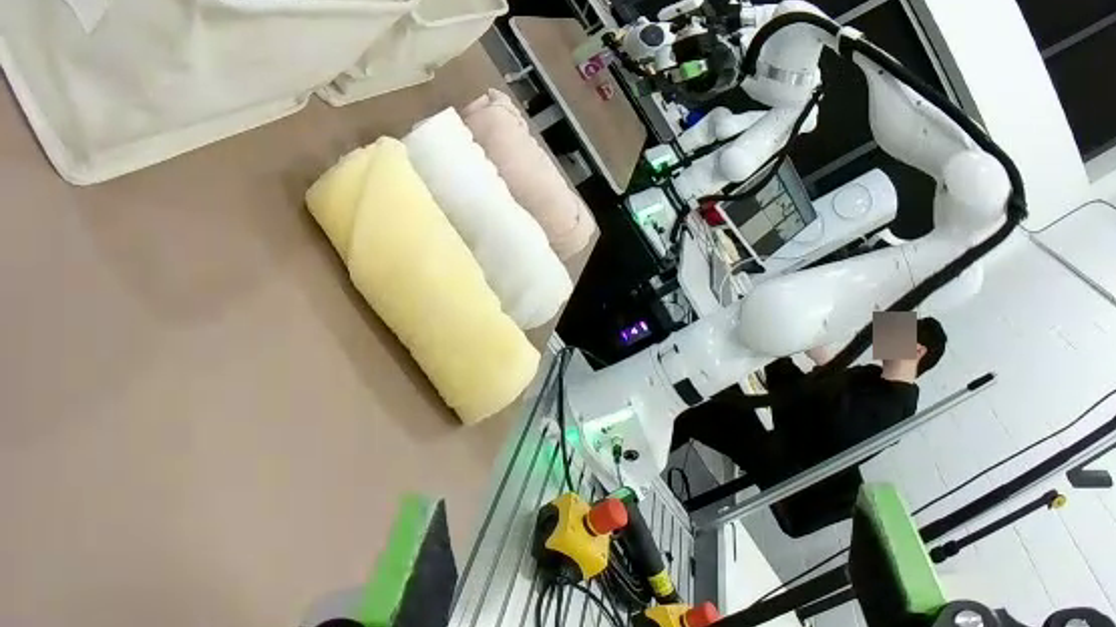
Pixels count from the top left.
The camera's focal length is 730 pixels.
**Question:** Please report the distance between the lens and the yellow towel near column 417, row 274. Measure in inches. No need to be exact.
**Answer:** The camera is 19 in from the yellow towel near column 417, row 274.

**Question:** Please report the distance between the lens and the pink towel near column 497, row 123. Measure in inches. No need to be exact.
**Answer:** The camera is 31 in from the pink towel near column 497, row 123.

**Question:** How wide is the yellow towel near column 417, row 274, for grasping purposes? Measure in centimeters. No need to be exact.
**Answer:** Close to 8 cm.

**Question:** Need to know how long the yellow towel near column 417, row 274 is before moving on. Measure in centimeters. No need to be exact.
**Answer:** Best guess, 21 cm.

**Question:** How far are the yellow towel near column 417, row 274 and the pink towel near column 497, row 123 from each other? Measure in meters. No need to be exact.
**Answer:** That's roughly 0.36 m.

